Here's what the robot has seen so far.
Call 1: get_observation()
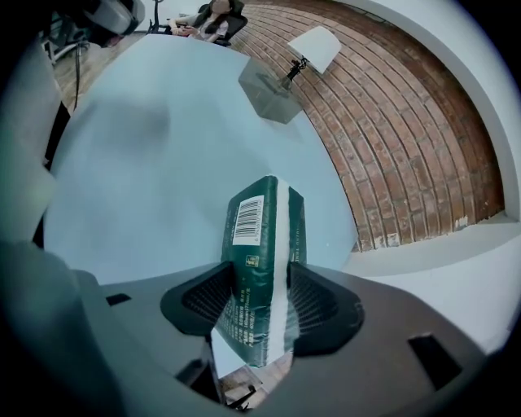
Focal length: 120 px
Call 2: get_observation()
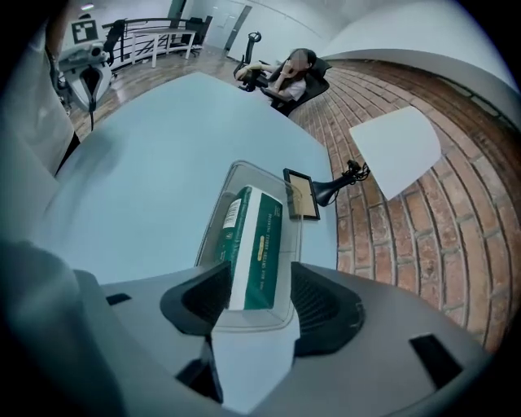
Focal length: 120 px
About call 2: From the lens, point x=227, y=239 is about 15.4 centimetres away.
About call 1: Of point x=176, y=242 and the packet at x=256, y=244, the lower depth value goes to the packet at x=256, y=244.
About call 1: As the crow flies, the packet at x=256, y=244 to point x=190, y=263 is 9.7 centimetres.
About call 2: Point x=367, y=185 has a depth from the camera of 35.0 centimetres.
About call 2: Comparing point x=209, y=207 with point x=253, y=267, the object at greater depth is point x=209, y=207.
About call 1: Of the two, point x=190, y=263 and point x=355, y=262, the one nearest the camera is point x=190, y=263.
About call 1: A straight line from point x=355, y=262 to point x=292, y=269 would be 50.6 centimetres long.
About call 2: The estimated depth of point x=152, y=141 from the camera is 21.2 centimetres.
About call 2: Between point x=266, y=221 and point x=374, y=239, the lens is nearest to point x=266, y=221.
